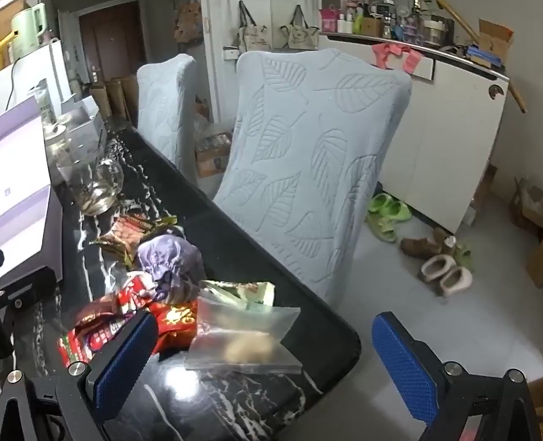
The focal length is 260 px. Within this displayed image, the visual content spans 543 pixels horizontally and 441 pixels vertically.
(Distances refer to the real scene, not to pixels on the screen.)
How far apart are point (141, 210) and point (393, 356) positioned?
1.304 feet

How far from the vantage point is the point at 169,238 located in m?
0.246

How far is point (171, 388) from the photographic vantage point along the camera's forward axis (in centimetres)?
17.9

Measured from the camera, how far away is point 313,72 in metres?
0.499

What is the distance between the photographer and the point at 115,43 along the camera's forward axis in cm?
260.6

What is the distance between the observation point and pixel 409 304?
3.367 ft

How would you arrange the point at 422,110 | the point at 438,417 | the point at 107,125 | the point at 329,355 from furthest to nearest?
the point at 422,110
the point at 107,125
the point at 329,355
the point at 438,417

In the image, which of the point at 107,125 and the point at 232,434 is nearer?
the point at 232,434

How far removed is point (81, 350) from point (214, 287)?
15.9 centimetres

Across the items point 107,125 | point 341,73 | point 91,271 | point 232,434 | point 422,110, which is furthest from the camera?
point 422,110

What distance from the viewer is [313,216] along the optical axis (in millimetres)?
520

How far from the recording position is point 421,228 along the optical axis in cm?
140.5

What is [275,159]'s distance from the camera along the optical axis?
0.573 meters

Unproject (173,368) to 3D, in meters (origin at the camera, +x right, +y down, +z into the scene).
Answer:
(-0.088, 0.133, 0.195)

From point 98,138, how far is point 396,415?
130.8cm

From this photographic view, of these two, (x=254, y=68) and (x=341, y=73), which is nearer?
(x=341, y=73)

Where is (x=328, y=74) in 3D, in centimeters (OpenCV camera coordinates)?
(11.9, -30.7, 47.5)

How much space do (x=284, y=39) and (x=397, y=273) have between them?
2.171 meters

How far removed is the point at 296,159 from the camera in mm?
535

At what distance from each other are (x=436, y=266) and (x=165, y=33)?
3.719 metres

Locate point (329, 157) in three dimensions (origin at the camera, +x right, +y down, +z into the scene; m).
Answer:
(0.112, -0.122, 0.483)

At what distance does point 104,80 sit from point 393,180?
391.7 centimetres

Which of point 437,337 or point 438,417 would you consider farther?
point 437,337
